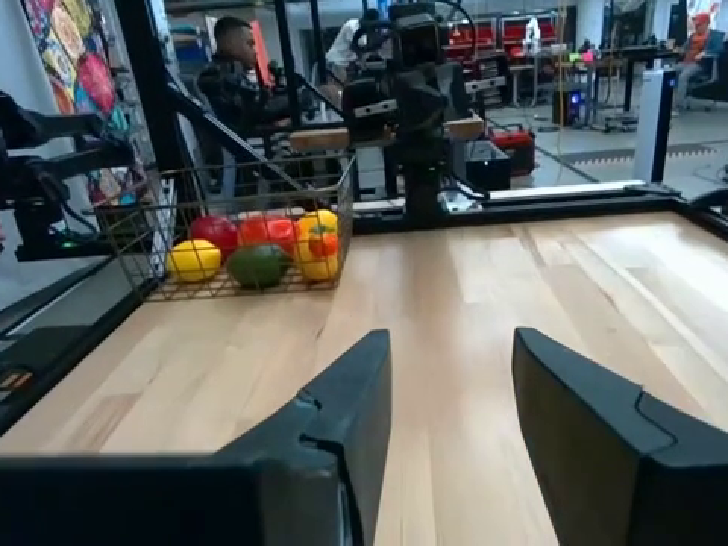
Q1. in the picture how much farther away point (40, 439) is than point (560, 355)
A1. 27.6 cm

Q2. Camera distance of point (50, 366)?
A2. 45.2 cm

Q3. Measure the straight-line distance from point (237, 225) to point (50, 366).
A3. 28.6 cm

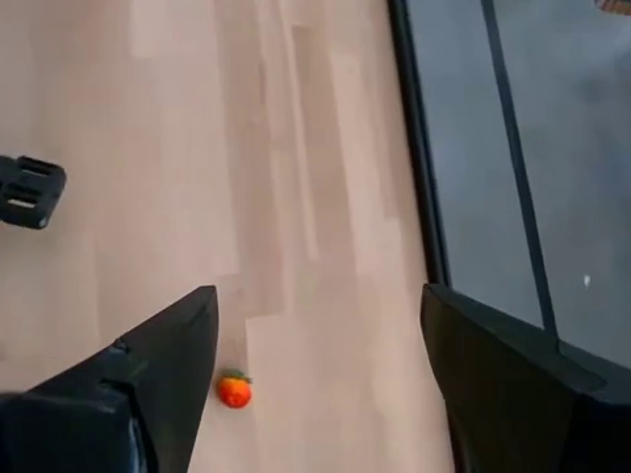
Q4. Camera distance of point (479, 206)?
A4. 182.3 cm

Q5. Measure the straight-line distance from point (625, 260) to point (479, 206).
A5. 91.9 cm

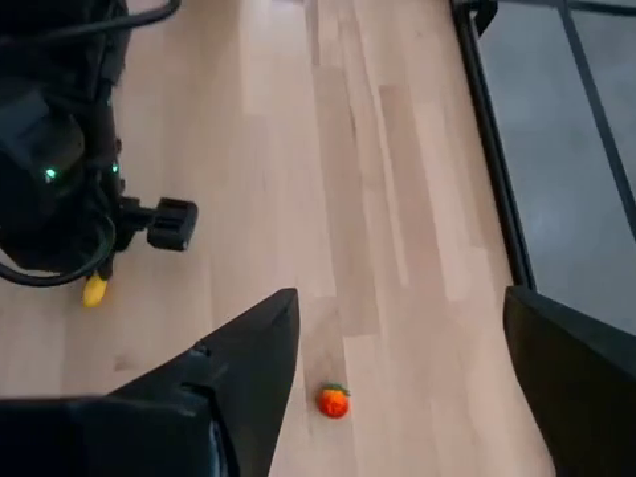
Q6. Camera distance of point (66, 216)?
A6. 32.2 cm

Q7. Measure the straight-line distance from point (66, 216) to point (410, 143).
A7. 42.3 cm

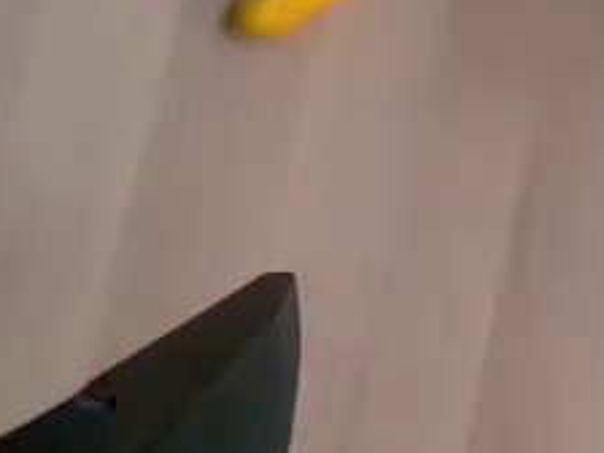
Q8. Camera distance of point (419, 217)?
A8. 31.8 cm

Q9. Measure the straight-line distance from point (419, 217) to point (17, 435).
A9. 25.6 cm

